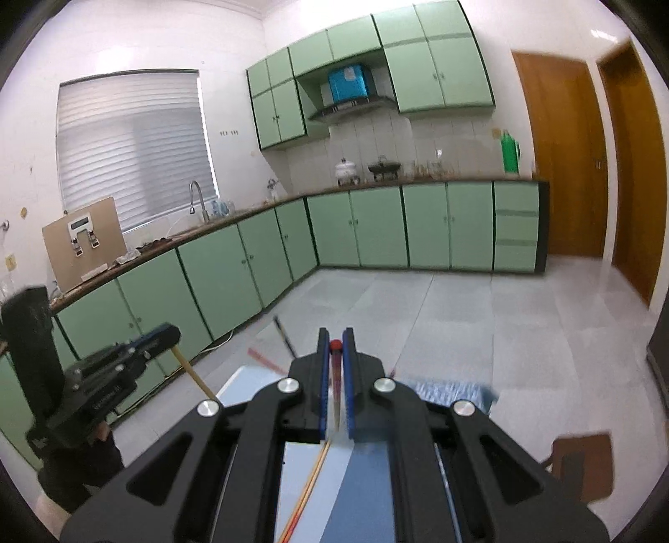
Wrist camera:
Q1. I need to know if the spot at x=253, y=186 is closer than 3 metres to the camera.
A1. Yes.

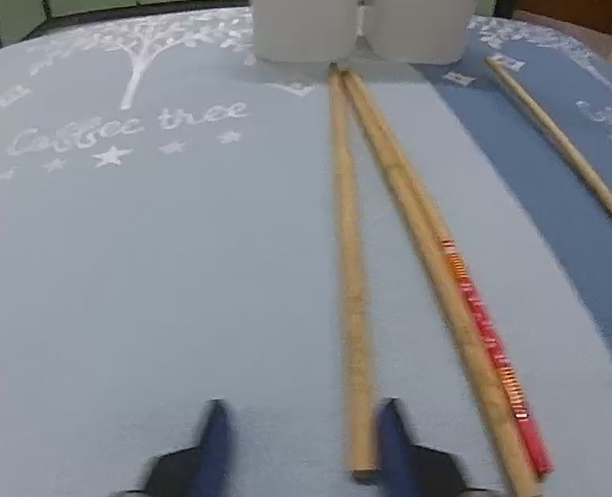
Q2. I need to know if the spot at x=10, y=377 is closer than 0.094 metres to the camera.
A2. No.

